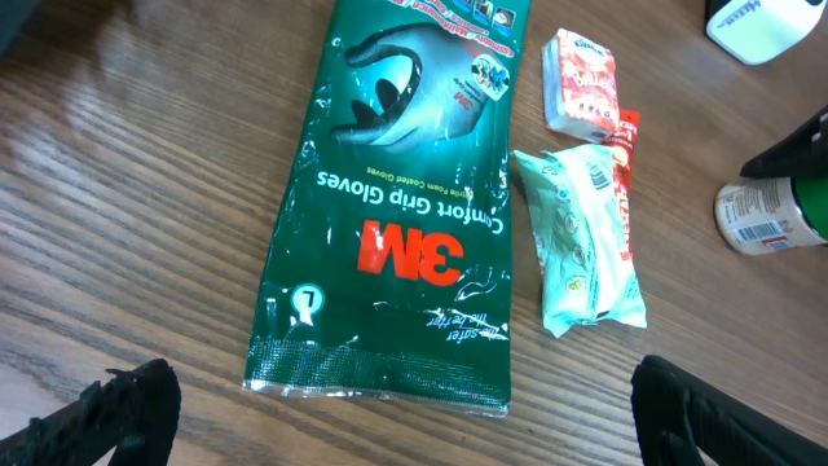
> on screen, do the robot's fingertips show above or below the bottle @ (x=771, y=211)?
In the picture, the robot's fingertips are below the bottle @ (x=771, y=211).
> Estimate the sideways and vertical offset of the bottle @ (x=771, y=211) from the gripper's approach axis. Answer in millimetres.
To center the bottle @ (x=771, y=211) on the tool axis, the gripper moves 273 millimetres to the right and 52 millimetres down.
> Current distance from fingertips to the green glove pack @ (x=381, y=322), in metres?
Roughly 0.122 metres.
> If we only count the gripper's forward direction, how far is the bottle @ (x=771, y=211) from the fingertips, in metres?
0.222 metres along the approach axis.
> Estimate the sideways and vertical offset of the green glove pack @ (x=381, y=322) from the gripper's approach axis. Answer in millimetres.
You'd move 17 millimetres to the left and 64 millimetres down.
